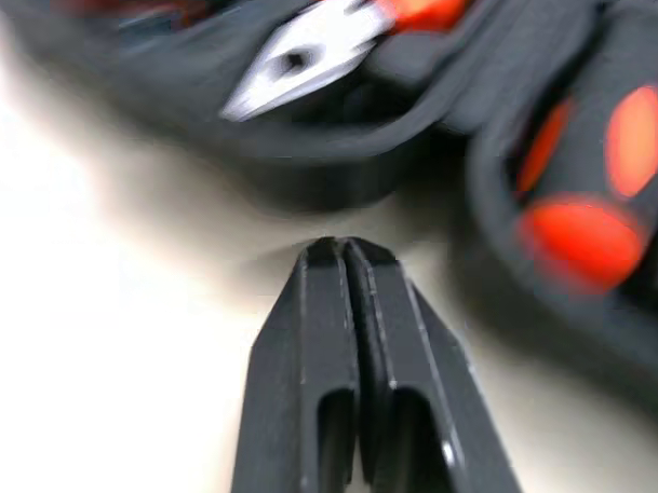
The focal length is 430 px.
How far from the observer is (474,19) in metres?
0.111

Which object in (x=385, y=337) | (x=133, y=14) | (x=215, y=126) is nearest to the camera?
(x=385, y=337)

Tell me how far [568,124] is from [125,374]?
0.114 metres

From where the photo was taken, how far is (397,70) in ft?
0.335

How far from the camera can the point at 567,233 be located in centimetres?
8.2

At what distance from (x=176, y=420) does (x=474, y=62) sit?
0.353 ft

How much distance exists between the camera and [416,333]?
2.43 inches

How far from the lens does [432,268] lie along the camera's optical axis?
0.349ft

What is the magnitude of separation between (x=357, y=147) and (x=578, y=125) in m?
0.050

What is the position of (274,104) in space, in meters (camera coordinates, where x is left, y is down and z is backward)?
(0.012, -0.033, -0.097)

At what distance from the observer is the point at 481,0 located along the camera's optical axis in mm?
115

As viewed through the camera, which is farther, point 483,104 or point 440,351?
point 483,104

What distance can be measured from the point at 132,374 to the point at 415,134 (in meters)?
0.082

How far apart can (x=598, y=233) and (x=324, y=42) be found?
0.076m

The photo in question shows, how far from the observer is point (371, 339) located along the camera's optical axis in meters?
0.062

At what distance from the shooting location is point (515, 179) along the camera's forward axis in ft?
0.313

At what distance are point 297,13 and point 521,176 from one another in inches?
2.80

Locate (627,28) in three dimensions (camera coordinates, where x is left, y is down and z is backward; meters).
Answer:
(-0.076, -0.056, -0.107)

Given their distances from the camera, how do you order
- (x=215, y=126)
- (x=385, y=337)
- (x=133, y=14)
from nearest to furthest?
(x=385, y=337)
(x=215, y=126)
(x=133, y=14)

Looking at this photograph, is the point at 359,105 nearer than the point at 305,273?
No

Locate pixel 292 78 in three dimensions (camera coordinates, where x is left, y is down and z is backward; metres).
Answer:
(0.009, -0.041, -0.102)

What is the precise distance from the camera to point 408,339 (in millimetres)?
61

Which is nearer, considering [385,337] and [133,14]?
[385,337]
